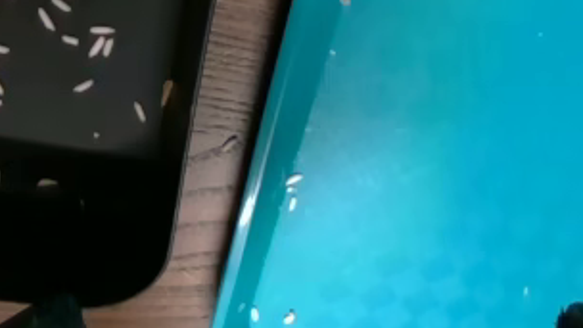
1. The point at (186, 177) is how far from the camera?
21.6 cm
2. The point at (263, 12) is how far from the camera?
18.7 cm
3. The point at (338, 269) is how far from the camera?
23.8 cm
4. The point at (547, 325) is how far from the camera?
26.2 cm
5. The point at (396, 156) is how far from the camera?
21.3 cm
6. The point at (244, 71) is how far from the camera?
19.7 cm
